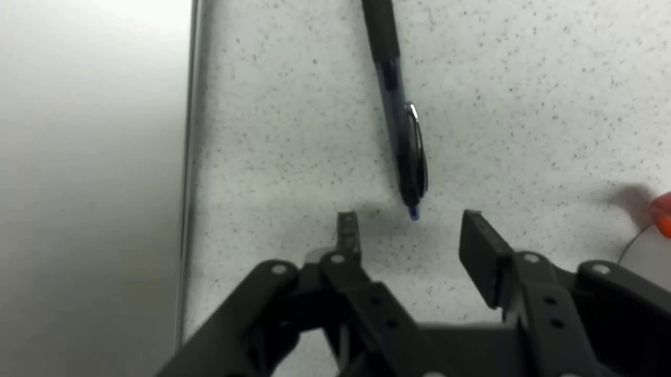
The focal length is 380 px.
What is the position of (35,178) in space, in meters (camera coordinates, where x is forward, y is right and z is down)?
(0.180, -0.141, -0.006)

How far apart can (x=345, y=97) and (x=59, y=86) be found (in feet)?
0.396

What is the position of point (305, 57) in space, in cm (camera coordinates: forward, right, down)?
(16.7, -1.4, -5.8)

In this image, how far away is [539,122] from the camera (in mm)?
181

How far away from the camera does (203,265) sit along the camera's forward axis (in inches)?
8.45

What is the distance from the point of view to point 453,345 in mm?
89

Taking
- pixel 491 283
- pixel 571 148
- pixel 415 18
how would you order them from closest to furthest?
1. pixel 491 283
2. pixel 415 18
3. pixel 571 148

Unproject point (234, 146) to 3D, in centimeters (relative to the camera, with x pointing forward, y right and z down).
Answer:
(18.4, -4.9, -2.1)

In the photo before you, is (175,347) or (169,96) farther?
(175,347)

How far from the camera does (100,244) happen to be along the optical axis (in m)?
0.197

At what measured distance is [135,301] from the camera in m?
0.214

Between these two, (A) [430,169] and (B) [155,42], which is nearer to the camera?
(B) [155,42]

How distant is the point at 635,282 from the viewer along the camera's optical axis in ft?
0.360

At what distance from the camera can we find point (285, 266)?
0.119 metres

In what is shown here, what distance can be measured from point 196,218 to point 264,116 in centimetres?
6.8

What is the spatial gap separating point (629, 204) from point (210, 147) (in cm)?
21.6

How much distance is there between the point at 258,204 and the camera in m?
0.198

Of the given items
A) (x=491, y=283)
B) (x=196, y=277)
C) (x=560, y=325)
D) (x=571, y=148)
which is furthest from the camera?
(x=196, y=277)

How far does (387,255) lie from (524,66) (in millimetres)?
115

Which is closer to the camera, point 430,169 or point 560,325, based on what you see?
point 560,325

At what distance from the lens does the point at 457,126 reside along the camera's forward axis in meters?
0.182

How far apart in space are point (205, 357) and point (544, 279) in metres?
0.092

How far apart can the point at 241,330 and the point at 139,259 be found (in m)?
0.135
